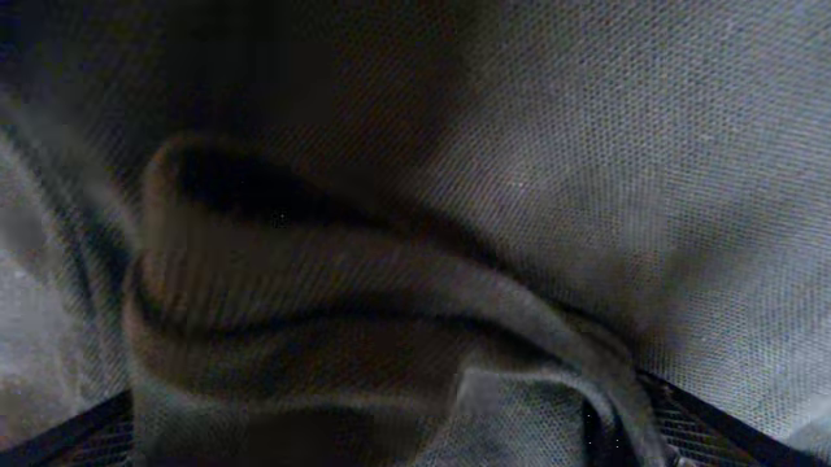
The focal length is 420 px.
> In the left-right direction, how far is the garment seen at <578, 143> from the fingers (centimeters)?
right: 2.7
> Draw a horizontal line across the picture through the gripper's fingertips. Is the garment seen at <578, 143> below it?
no
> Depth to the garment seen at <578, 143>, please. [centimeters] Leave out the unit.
6.8
